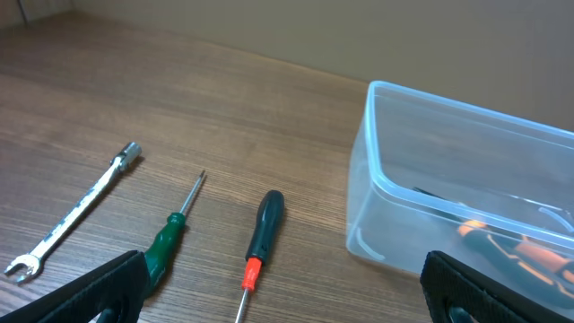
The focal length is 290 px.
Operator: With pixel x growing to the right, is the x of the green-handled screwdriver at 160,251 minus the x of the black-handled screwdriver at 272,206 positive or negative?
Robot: negative
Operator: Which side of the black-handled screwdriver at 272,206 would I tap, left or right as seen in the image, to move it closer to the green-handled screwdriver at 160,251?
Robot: right
